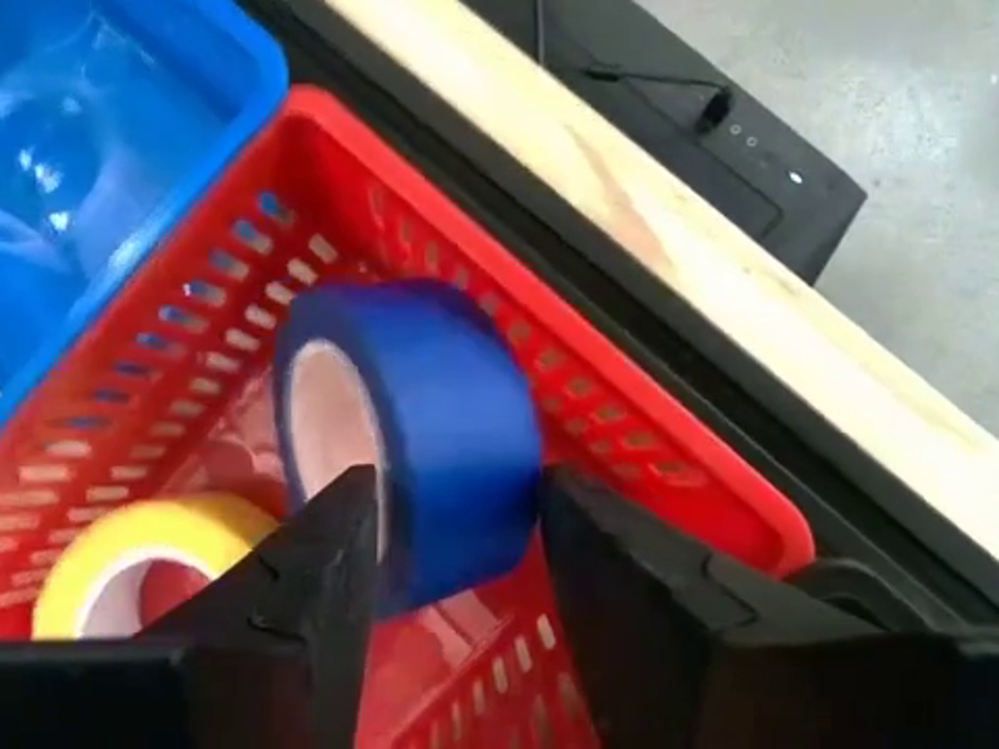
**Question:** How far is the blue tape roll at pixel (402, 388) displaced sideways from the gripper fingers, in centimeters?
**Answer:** 1.1 centimeters left.

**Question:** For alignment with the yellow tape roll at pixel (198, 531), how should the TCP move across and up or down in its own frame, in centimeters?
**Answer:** 5.4 centimeters left and 2.6 centimeters down.

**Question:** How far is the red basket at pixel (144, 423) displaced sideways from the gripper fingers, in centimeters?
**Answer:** 6.8 centimeters left.

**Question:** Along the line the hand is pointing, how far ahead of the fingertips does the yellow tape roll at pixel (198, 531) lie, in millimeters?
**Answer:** About 26 millimeters.

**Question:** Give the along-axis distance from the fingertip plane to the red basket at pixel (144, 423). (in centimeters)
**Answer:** About 3.9 centimeters.

